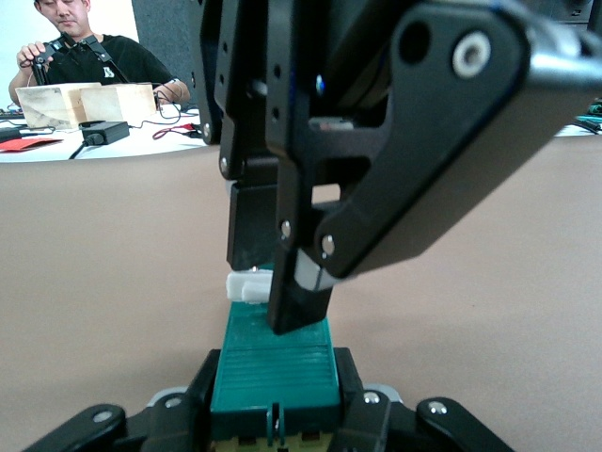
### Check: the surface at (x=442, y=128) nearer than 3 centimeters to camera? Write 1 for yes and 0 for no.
0

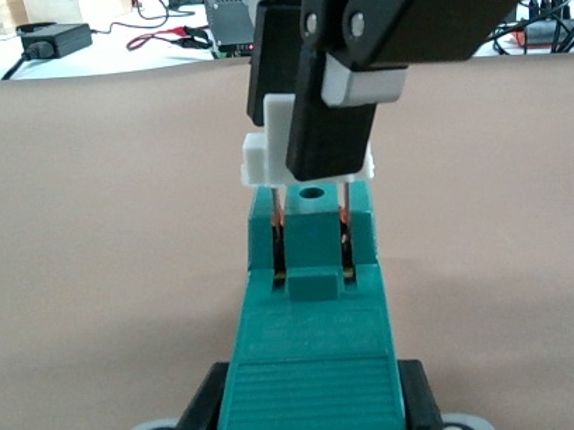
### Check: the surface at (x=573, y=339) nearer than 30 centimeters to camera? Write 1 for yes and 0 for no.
1

